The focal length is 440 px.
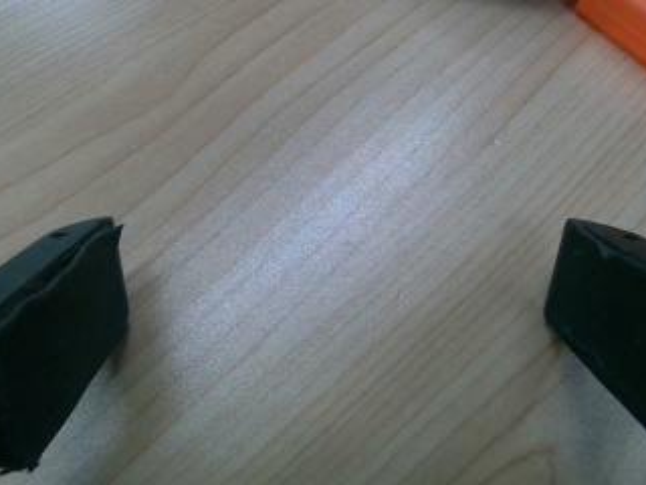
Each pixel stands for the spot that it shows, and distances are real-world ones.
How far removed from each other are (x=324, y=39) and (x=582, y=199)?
0.271 ft

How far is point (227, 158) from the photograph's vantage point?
110 mm

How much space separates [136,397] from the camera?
87 millimetres

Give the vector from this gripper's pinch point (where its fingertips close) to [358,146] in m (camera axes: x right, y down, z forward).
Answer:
(0.003, -0.031, 0.001)

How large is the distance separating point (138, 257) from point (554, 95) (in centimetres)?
11.8

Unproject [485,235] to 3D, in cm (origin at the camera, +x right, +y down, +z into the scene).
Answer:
(3.9, -0.2, 10.5)

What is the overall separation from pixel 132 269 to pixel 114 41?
2.84 inches

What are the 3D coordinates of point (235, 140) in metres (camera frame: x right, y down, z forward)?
(-0.023, -0.026, 0.113)

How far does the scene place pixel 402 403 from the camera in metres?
0.090

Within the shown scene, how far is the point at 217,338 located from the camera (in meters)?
0.093

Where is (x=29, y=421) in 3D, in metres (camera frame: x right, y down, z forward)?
(-0.042, 0.025, 0.060)

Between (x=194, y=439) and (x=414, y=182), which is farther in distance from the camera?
(x=414, y=182)

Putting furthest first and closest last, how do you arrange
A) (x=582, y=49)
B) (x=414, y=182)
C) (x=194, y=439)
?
(x=582, y=49)
(x=414, y=182)
(x=194, y=439)

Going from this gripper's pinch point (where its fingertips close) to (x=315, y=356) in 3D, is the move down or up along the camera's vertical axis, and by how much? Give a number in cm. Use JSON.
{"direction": "down", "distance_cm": 1.8}

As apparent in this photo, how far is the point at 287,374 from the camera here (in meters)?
0.091

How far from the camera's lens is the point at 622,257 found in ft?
0.236

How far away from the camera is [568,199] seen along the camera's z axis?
4.34 inches

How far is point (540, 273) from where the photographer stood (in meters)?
0.102

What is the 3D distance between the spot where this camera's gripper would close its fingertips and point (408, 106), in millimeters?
47

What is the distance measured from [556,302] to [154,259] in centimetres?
8.8

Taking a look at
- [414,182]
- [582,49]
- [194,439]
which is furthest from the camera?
[582,49]

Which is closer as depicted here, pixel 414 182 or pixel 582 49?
pixel 414 182

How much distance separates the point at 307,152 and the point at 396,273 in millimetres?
38

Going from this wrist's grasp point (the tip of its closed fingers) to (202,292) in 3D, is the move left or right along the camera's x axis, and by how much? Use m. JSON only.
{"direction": "left", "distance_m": 0.033}

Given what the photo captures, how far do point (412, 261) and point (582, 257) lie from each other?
3.4 cm

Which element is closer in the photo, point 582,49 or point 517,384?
point 517,384

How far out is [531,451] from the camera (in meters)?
0.087
